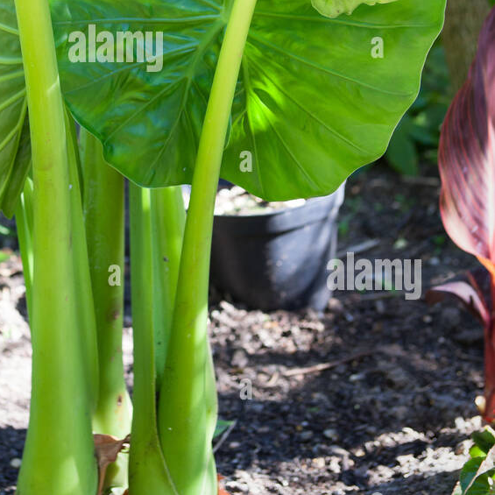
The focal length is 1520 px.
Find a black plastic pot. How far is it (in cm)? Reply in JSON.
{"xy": [277, 255], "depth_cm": 259.0}
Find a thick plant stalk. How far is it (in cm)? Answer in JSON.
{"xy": [198, 229], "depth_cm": 161.2}
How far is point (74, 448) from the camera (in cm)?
166.0
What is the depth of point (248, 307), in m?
2.645
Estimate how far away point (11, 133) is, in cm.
174.5
